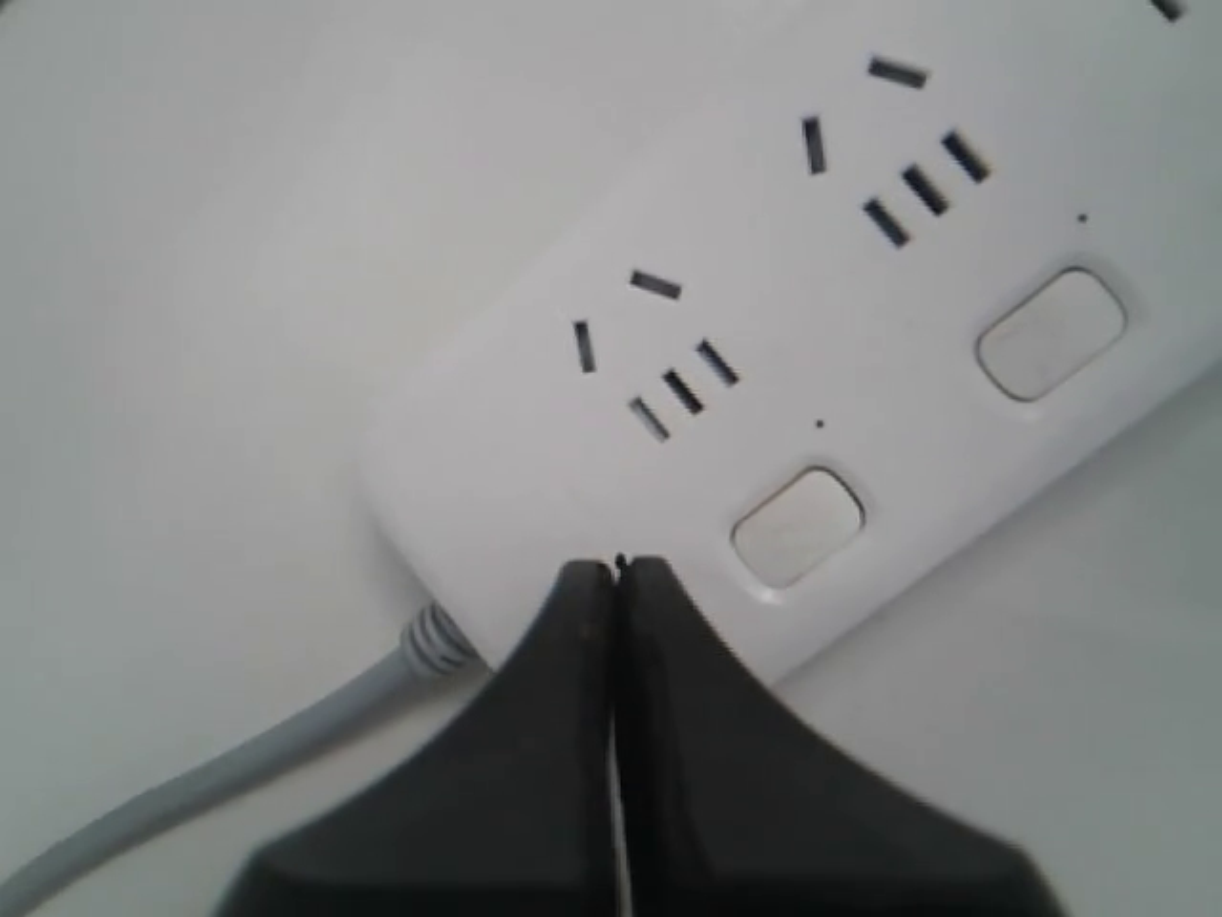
Prompt: The length of the end switch near (799, 528) is what, in millimetres?
Response: 18

Prompt: To pick up the end switch near (799, 528), how wide is it across, in millimetres?
Response: 11

